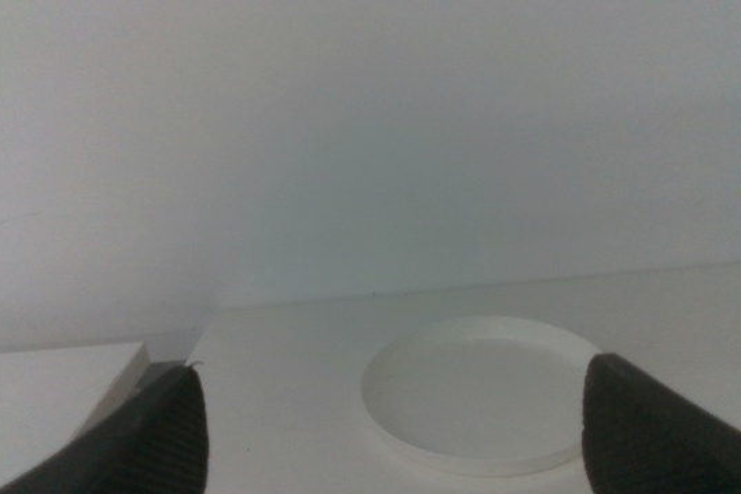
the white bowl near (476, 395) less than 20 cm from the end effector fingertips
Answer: No.
